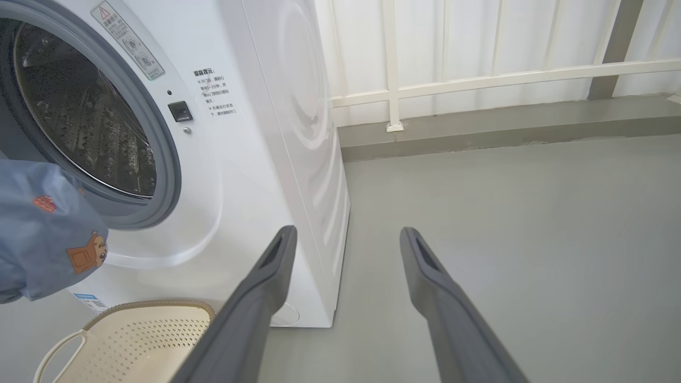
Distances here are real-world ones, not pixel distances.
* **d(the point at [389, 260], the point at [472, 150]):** 60.8 cm
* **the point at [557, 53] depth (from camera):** 92.1 cm
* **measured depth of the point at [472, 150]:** 98.5 cm
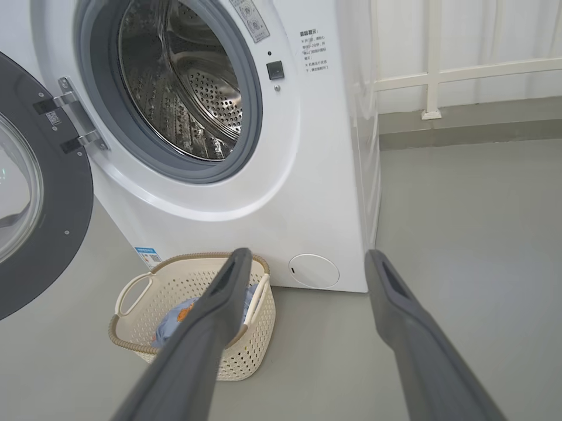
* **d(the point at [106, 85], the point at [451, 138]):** 104.3 cm
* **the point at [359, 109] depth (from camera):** 45.7 cm
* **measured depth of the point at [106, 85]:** 52.9 cm
